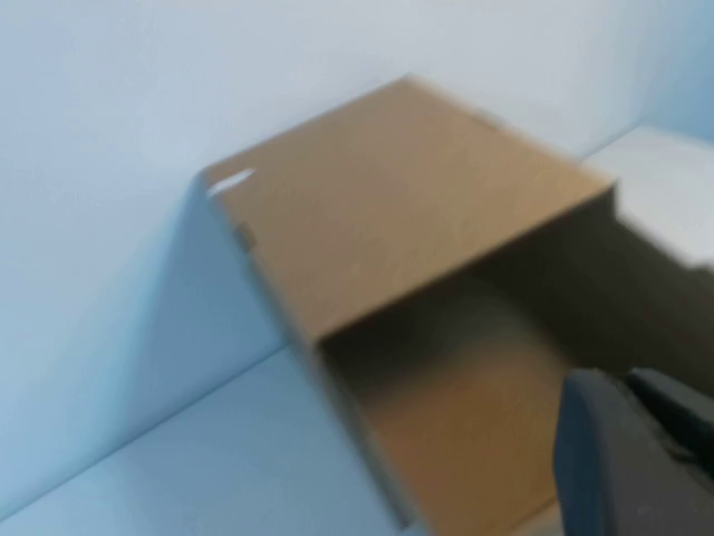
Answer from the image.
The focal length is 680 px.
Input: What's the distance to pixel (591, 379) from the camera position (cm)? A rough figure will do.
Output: 11
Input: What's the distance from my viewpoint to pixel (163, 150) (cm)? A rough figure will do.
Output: 43
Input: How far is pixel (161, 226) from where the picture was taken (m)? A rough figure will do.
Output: 0.46
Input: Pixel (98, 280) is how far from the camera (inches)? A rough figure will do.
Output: 18
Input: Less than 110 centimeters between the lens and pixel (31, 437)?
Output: Yes.
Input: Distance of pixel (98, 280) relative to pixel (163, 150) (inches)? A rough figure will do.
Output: 4
